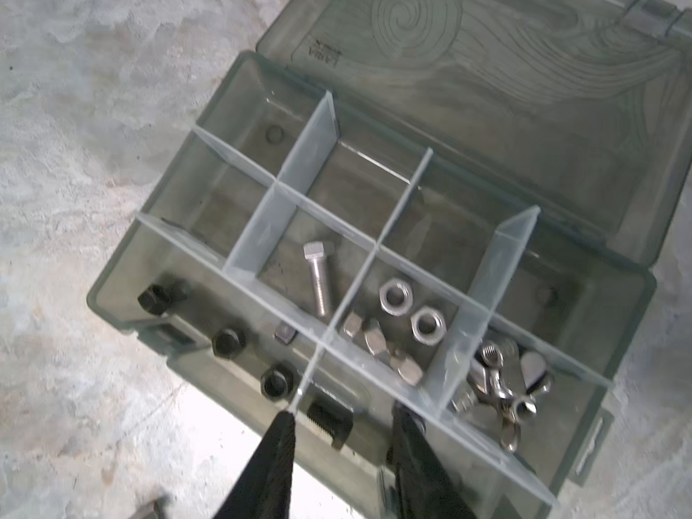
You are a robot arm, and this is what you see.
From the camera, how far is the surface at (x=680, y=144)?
8.5 in.

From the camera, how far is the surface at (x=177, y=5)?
10.8 in.

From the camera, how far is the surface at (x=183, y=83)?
10.4 in.

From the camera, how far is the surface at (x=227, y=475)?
8.9 in.

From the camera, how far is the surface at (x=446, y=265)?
9.0 in.

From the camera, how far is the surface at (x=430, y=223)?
9.2 in.

